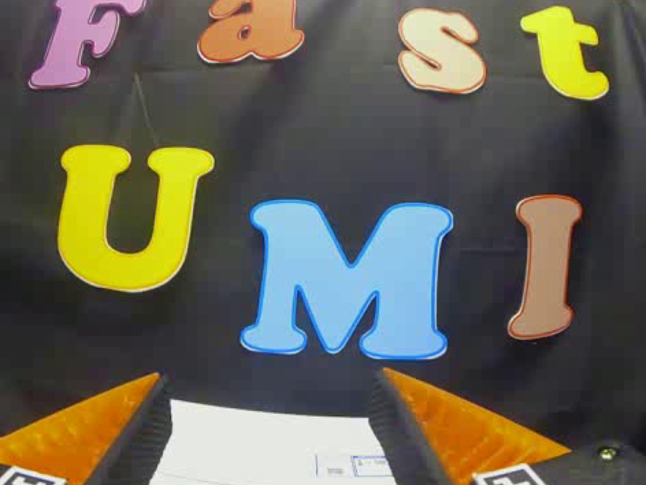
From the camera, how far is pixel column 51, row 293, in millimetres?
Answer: 721
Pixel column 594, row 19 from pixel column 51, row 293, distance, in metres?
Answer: 1.382
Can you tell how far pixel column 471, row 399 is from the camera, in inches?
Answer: 28.2
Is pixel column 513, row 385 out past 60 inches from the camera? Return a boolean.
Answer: false
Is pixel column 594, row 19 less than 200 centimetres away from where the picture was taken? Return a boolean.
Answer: true
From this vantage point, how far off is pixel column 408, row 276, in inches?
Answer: 28.7
